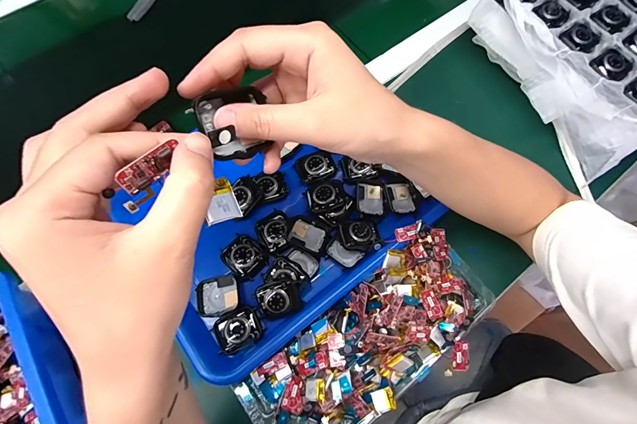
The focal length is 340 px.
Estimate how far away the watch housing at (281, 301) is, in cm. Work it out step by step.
Edge pixels: (258, 305), (300, 292)
Real span ≈ 4.2 cm
Span in pixels = √((300 - 258)² + (305 - 292)²) = 44 px
Depth = focal length × real span / span in pixels = 340 × 4.2 / 44 = 32.5 cm
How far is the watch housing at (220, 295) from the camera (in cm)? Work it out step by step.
Edge pixels: (217, 276), (217, 317)
Real span ≈ 4.0 cm
Span in pixels = 317 - 276 = 41 px
Depth = focal length × real span / span in pixels = 340 × 4.0 / 41 = 33.2 cm
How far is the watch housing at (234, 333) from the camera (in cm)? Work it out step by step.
Edge pixels: (216, 341), (259, 318)
Real span ≈ 4.7 cm
Span in pixels = √((259 - 216)² + (341 - 318)²) = 49 px
Depth = focal length × real span / span in pixels = 340 × 4.7 / 49 = 32.6 cm
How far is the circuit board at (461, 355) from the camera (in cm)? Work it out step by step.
Edge pixels: (460, 339), (460, 371)
Real span ≈ 3.0 cm
Span in pixels = 371 - 339 = 32 px
Depth = focal length × real span / span in pixels = 340 × 3.0 / 32 = 31.9 cm
